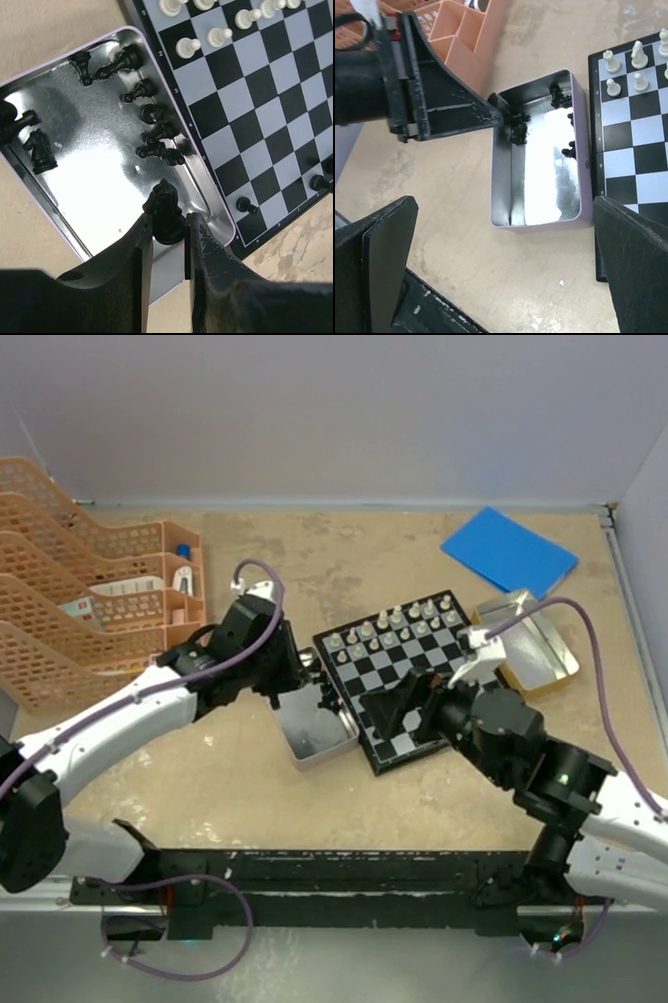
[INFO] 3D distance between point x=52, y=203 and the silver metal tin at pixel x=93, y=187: 3 centimetres.
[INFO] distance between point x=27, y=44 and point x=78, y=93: 5 centimetres.
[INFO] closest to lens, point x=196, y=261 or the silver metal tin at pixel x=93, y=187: Point x=196, y=261.
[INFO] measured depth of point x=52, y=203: 24 centimetres.
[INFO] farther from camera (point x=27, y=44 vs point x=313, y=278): Point x=313, y=278.
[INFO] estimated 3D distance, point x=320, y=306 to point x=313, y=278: 42 centimetres.
